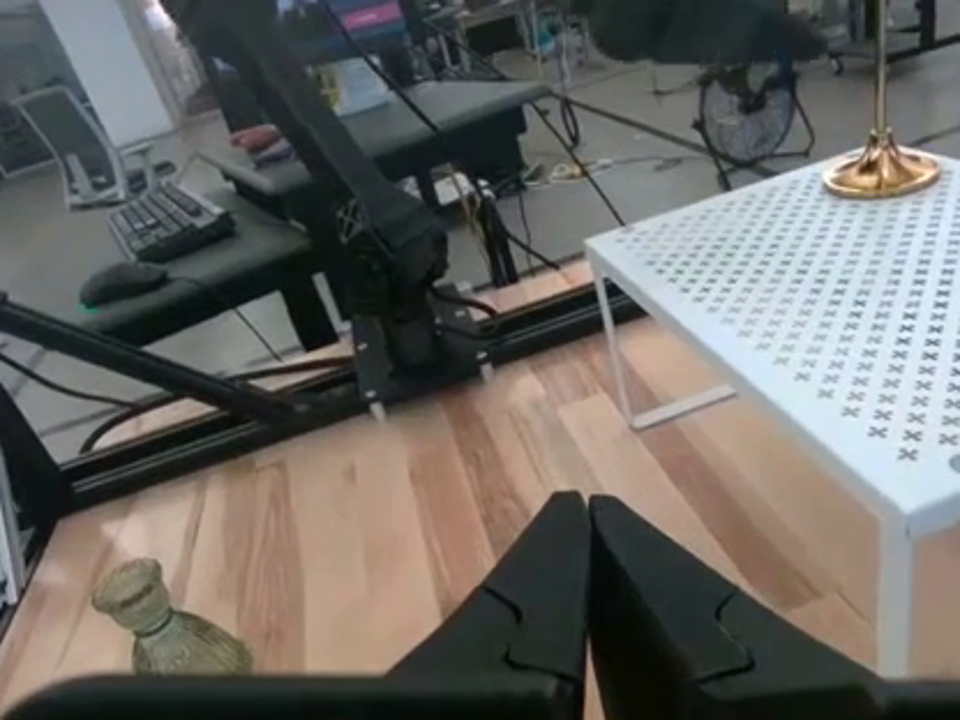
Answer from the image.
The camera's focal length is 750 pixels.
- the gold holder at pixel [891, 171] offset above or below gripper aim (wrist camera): 25 mm up
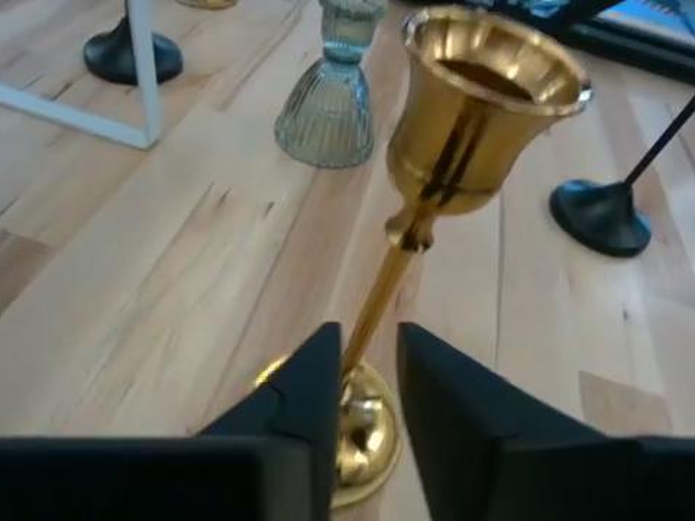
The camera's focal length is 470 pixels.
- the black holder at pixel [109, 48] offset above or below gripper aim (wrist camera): 88 mm up
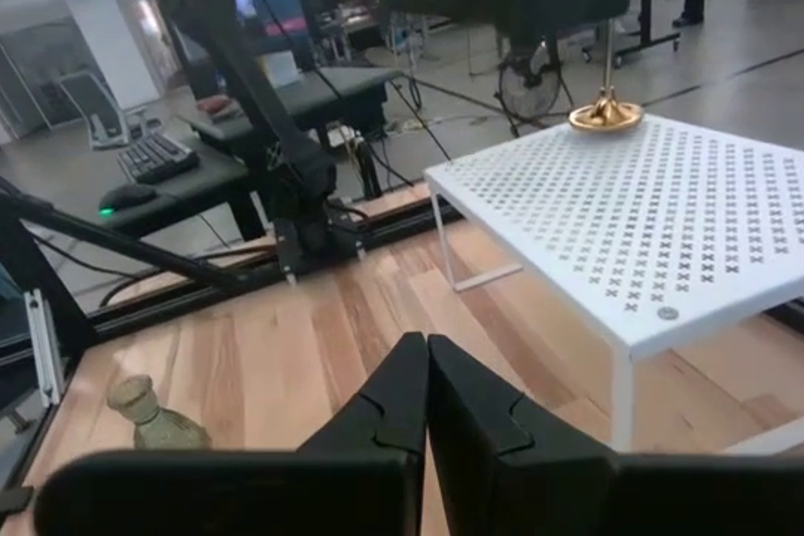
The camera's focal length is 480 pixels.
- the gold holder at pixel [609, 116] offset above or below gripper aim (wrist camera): 32 mm up
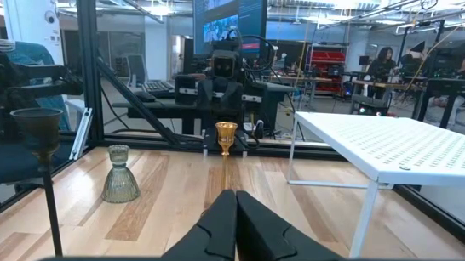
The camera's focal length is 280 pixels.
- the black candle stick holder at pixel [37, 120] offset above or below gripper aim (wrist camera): 13 mm up
